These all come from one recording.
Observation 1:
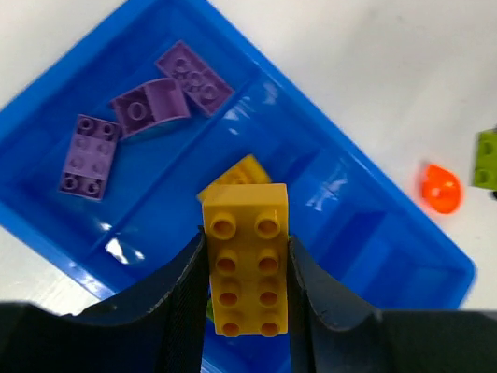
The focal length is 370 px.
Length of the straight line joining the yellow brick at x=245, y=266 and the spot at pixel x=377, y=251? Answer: approx. 26.8 cm
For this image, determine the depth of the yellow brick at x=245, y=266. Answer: approx. 14.2 cm
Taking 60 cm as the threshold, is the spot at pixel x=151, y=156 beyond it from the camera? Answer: no
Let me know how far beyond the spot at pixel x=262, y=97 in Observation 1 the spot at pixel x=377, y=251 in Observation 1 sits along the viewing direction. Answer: approx. 6.9 cm
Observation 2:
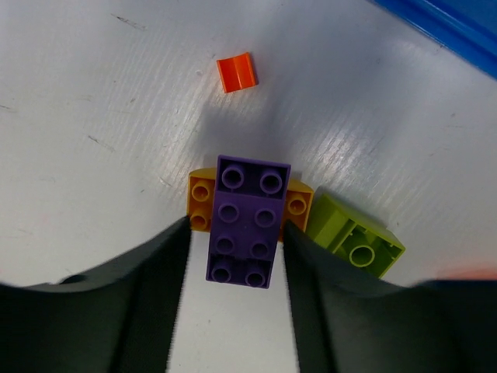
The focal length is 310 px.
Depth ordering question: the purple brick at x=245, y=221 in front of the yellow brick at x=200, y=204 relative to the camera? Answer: yes
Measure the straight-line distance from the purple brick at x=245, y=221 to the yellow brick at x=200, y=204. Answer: approx. 3.2 cm
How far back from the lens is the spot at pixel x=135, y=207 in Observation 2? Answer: approx. 18.2 cm
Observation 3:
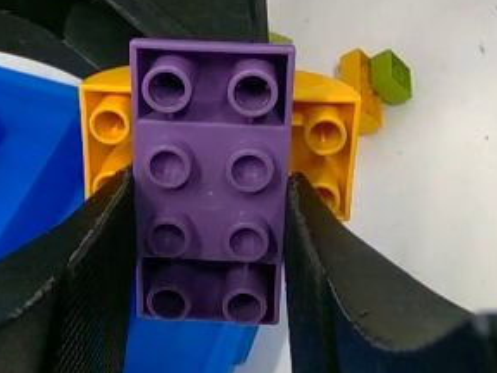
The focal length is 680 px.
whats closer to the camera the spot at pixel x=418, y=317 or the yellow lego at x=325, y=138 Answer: the spot at pixel x=418, y=317
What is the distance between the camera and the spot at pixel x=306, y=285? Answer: approx. 10.0 cm
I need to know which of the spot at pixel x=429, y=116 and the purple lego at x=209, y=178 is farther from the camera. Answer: the spot at pixel x=429, y=116
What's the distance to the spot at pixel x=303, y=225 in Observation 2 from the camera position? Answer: approx. 15.9 cm
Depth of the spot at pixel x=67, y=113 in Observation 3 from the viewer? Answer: approx. 49.0 cm
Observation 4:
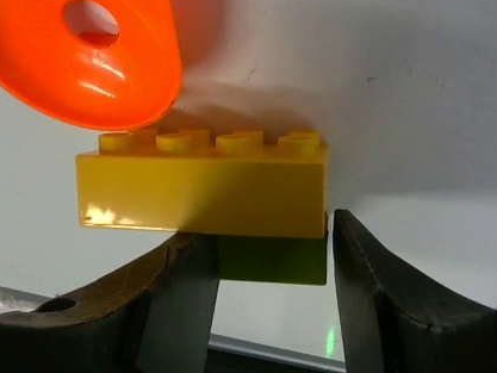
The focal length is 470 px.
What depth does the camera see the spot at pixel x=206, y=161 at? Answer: approx. 11.8 cm
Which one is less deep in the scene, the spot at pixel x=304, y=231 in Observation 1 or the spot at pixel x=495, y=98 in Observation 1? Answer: the spot at pixel x=304, y=231 in Observation 1
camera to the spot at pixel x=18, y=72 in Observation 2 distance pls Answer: approx. 15.9 cm
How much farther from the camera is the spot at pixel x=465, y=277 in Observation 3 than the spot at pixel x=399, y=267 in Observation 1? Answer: 10.4 cm
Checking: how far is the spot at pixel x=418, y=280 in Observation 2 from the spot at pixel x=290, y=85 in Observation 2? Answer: approx. 14.3 cm
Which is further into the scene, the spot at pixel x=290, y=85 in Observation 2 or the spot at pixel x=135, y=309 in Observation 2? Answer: the spot at pixel x=290, y=85 in Observation 2
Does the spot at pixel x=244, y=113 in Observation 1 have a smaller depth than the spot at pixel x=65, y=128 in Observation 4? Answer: no
